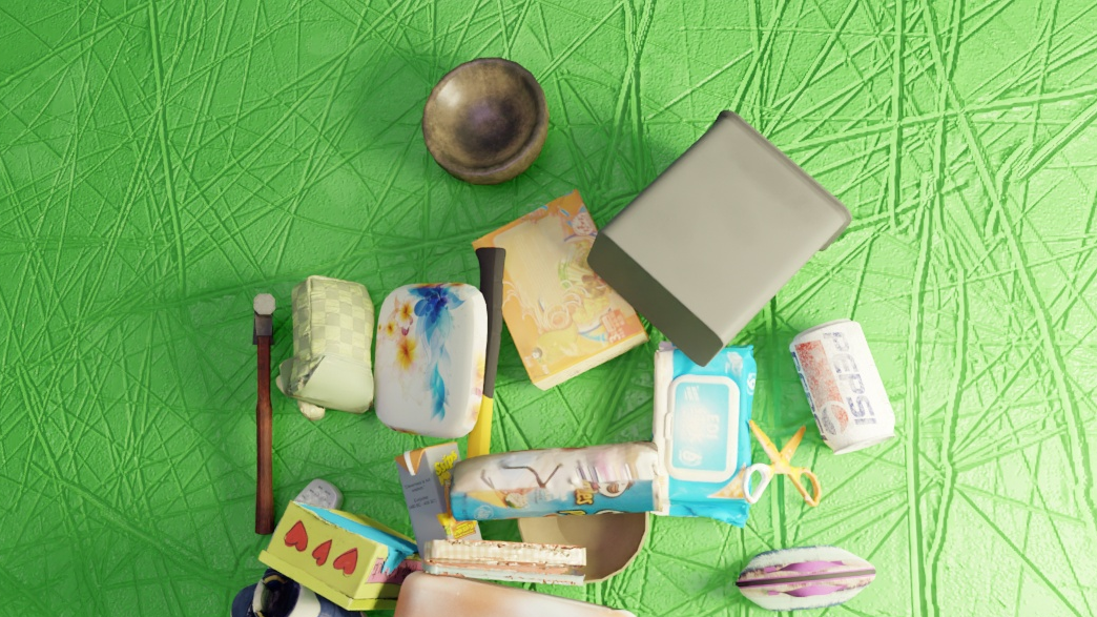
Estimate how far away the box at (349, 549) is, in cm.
109.3
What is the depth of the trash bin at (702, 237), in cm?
107.8
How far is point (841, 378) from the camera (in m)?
1.02
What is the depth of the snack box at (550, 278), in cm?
116.2
